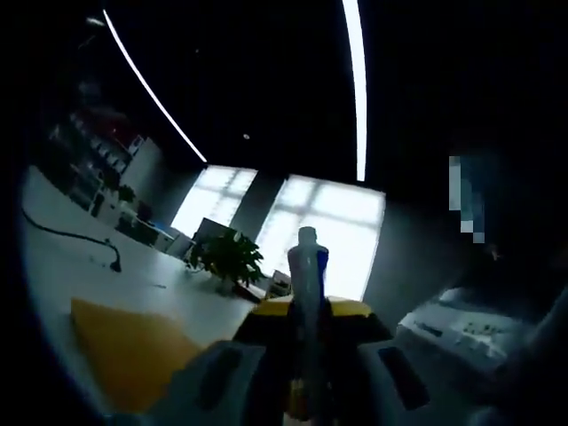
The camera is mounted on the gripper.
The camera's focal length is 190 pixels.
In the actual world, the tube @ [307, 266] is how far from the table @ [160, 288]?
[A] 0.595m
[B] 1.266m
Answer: [A]
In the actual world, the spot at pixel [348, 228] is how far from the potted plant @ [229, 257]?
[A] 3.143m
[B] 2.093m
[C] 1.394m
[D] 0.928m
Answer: [B]
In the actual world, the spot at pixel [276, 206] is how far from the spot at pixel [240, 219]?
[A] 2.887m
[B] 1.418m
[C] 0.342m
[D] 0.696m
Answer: [D]
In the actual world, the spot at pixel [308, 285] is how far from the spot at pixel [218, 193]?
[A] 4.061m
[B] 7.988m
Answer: [A]
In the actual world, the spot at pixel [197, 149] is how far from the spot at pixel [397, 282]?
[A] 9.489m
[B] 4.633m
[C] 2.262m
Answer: [B]
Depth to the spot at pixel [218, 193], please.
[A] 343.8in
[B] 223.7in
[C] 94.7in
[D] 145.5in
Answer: [D]
